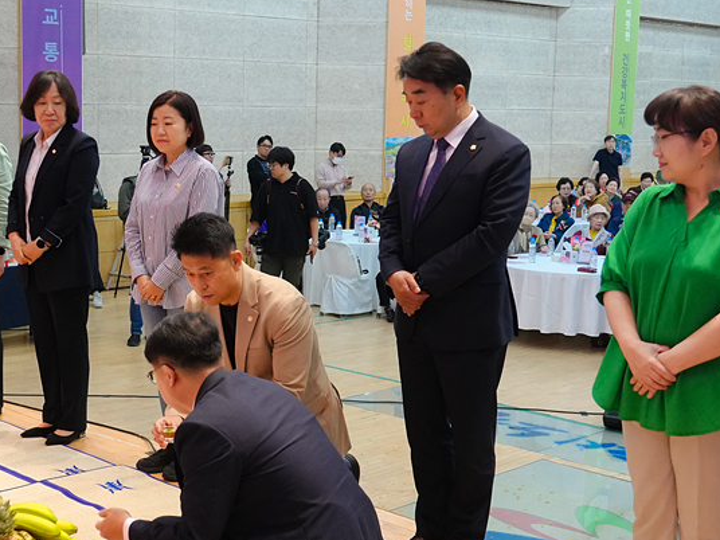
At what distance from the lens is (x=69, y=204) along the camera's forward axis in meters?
4.50

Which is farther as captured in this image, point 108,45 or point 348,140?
point 348,140

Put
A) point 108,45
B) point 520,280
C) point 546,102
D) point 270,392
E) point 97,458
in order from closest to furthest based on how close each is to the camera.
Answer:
point 270,392, point 97,458, point 520,280, point 108,45, point 546,102

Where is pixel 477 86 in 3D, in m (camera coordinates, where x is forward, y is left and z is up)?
(15.11, -1.51, 2.39)

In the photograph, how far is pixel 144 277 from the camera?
4287 mm

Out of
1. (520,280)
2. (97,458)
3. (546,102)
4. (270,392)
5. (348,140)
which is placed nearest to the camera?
(270,392)

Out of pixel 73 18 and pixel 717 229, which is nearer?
pixel 717 229

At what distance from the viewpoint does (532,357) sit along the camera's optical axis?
26.4 feet

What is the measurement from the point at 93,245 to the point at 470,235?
78.4 inches

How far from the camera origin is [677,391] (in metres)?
2.66

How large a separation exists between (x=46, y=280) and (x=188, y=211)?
2.39ft

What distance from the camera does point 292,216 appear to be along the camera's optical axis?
27.6 feet

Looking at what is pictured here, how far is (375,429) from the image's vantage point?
5672 mm

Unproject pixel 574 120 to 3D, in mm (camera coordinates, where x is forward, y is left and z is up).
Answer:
(16636, -3032, 2127)

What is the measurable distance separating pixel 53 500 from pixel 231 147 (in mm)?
8589

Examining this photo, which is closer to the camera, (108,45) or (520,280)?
(520,280)

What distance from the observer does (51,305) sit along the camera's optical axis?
4577 mm

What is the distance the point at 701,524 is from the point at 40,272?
2.85 meters

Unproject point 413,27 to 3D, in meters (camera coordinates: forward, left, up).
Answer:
(13.40, -0.60, 2.81)

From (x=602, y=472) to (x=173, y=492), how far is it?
2.08 meters

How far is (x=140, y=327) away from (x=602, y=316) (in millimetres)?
3265

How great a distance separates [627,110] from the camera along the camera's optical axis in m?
17.5

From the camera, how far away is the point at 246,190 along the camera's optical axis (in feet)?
40.3
